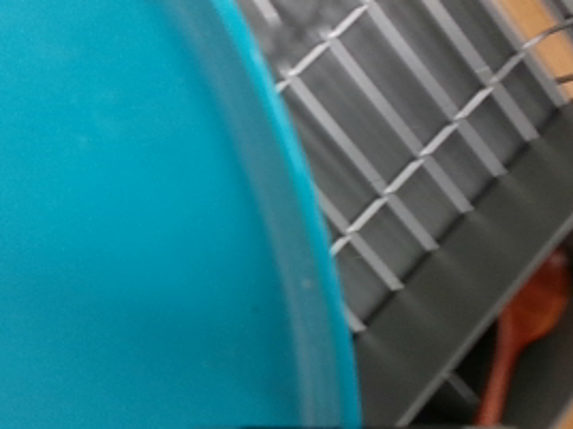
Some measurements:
* **the point at (336, 103) distance from viewpoint:** 361 mm
* **the point at (351, 312) distance to camera:** 360 mm
* **range to the point at (362, 137):** 365 mm
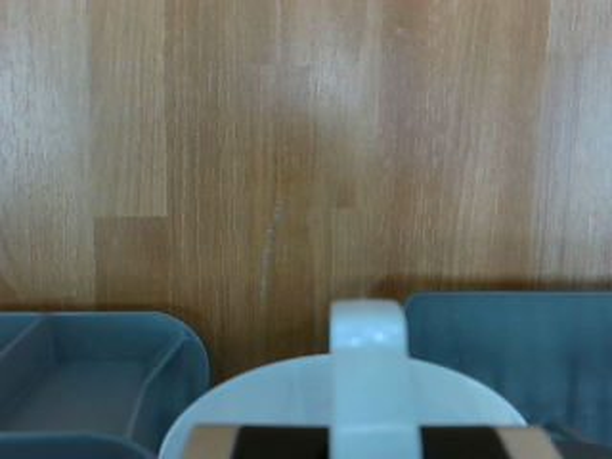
* **the point at (469, 144) distance from viewpoint:** 234 mm
* **the point at (580, 414) distance to camera:** 235 mm
* **range to the point at (241, 56):** 218 mm
